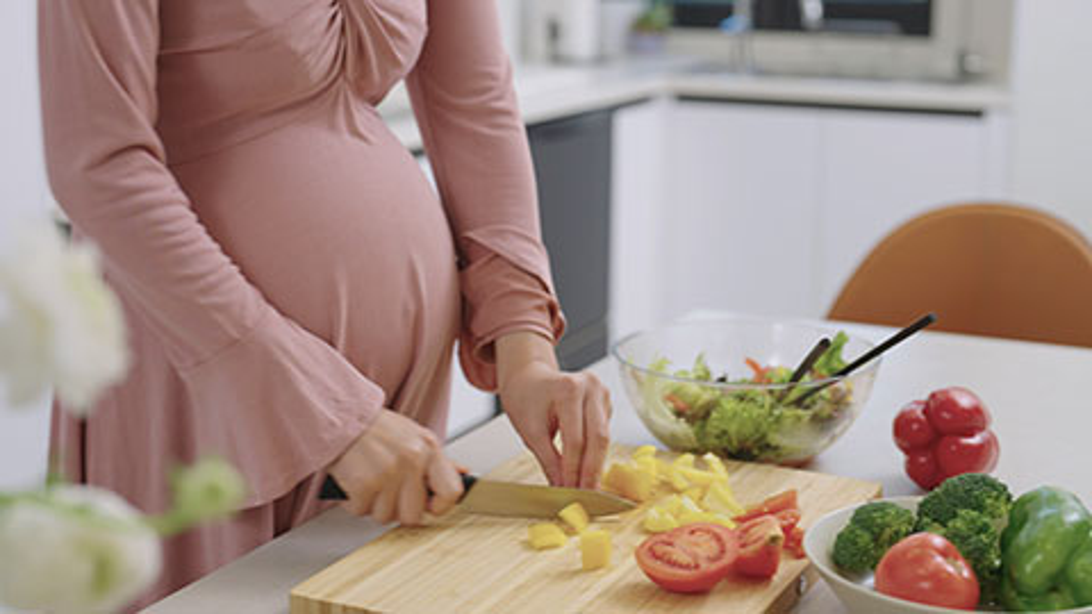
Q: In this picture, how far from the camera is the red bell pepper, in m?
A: 1.96 meters
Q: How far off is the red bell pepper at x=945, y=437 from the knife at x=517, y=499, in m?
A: 0.43 meters
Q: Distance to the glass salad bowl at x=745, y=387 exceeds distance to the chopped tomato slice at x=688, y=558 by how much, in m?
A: 0.29 meters
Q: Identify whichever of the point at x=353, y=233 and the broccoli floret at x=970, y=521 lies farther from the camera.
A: the point at x=353, y=233
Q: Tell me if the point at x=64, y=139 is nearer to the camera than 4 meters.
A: yes
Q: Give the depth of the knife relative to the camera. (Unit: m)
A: 1.80 meters
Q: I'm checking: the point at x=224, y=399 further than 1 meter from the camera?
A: yes
